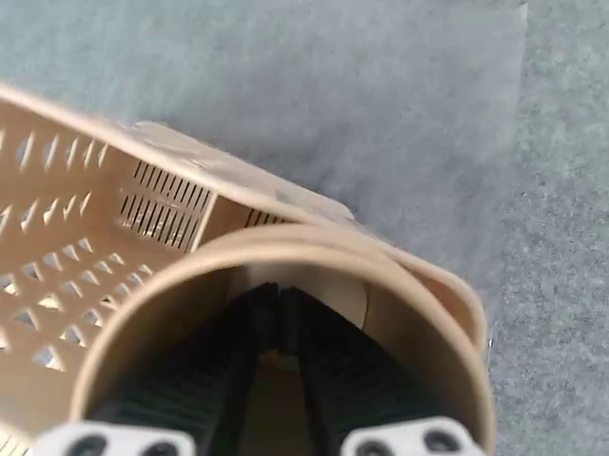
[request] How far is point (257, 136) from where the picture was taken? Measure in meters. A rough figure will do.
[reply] 0.26 meters
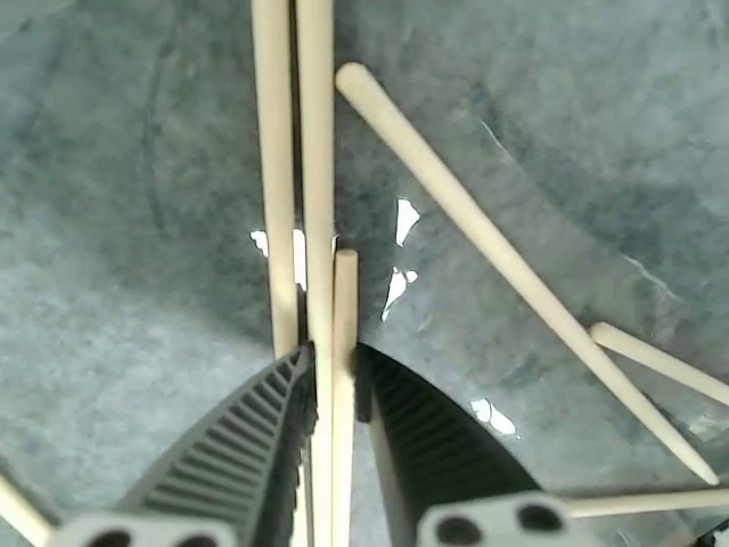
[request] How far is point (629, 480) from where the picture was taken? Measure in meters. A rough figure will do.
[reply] 0.19 meters
